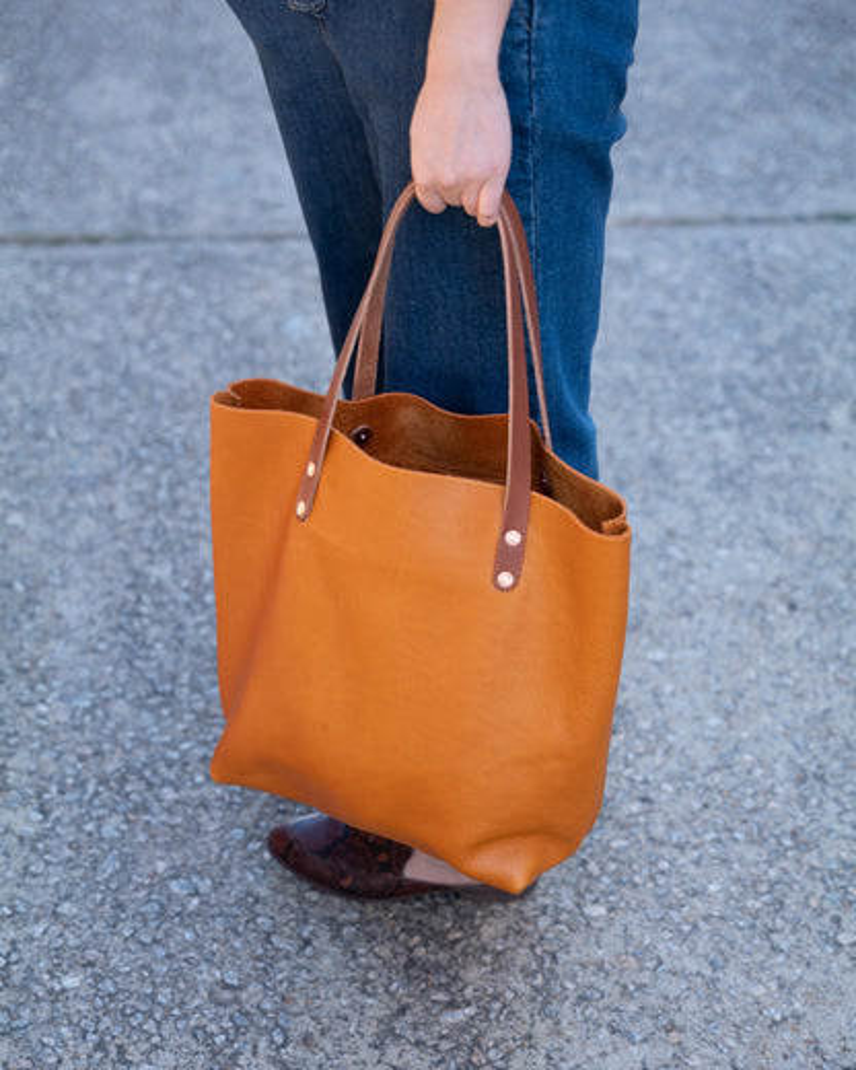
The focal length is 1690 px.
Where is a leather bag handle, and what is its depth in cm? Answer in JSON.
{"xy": [517, 402], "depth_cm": 133.5}
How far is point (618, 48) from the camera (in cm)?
134.0
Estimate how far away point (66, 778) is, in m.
1.75
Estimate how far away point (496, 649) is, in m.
1.32
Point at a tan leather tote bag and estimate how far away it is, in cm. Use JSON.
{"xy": [420, 605], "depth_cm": 133.8}
